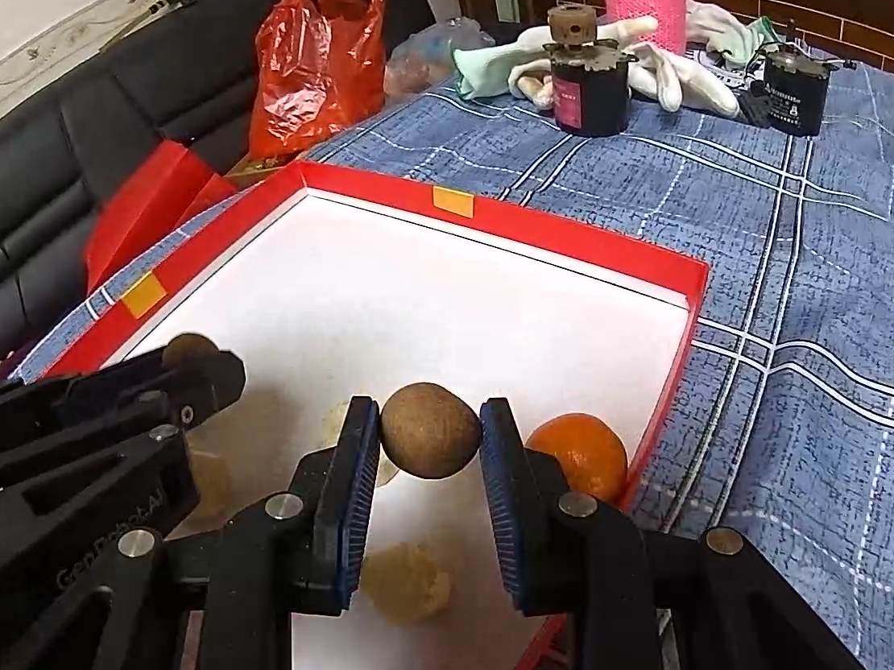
If the image were mistakenly rotated a full 360 degrees, which side of centre would the cloth located at <813, 316> land on, left or right?
=> right
Sweeping your eyes across this photo in one direction, from which side, right or left, should you start so that the orange located at <584, 444> is seen before the round brown fruit located at <428, 426>?
=> right
To widen the gap between the round brown fruit located at <428, 426> and the orange located at <584, 444> by moving only the round brown fruit located at <428, 426>, should it be shoved right or left in the image?
=> left
